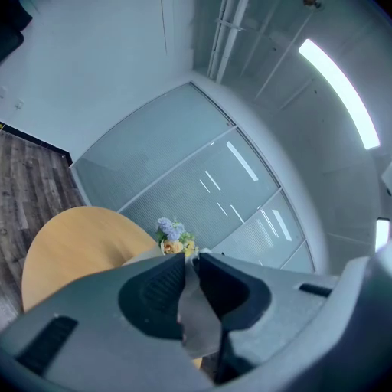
(1) Would point (219, 172) be more than 2 meters from the camera in this shot?
Solution: no
(2) Could you check if point (271, 174) is closer to the camera than 0.67 meters?
Solution: no
(3) Please report the distance between the lens and point (216, 186). Tell me briefly.
Solution: Estimated at 1.40 meters.
(4) Between point (216, 186) and point (271, 174), what's the distance? Tell me briefly.
Solution: Estimated: 0.88 meters.
